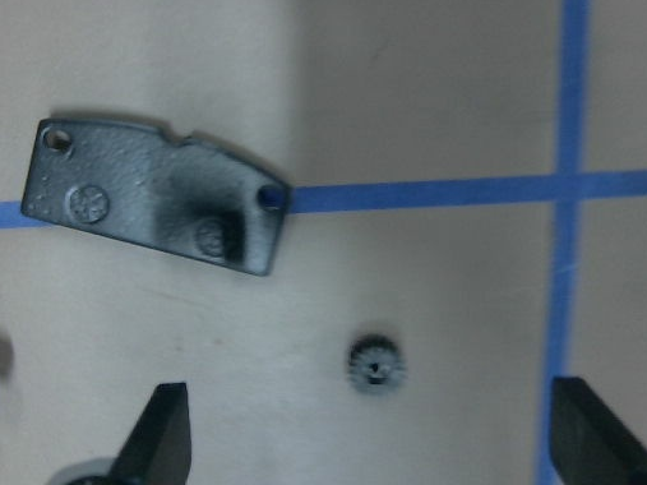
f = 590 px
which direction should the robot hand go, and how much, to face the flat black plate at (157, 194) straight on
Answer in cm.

6.9 cm to the left, 4.7 cm up

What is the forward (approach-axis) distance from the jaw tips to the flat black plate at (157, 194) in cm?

5.0 cm

